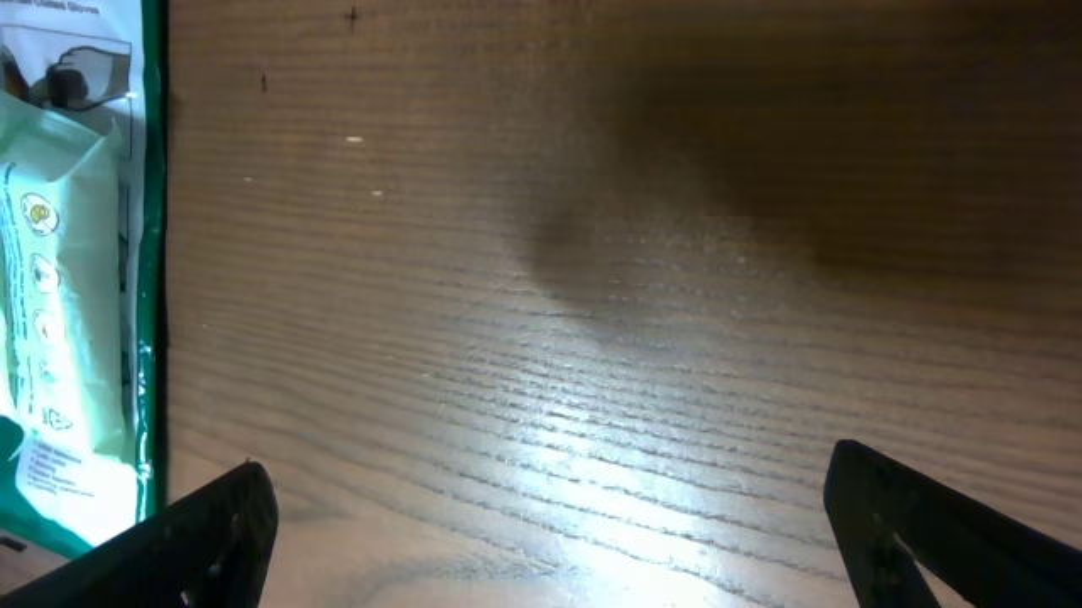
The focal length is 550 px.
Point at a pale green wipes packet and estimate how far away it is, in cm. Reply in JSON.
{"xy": [58, 159], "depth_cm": 16.7}
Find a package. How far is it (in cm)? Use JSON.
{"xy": [80, 44], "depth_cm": 18.1}
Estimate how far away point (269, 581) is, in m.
0.21
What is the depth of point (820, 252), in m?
0.13
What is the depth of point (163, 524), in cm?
7.2
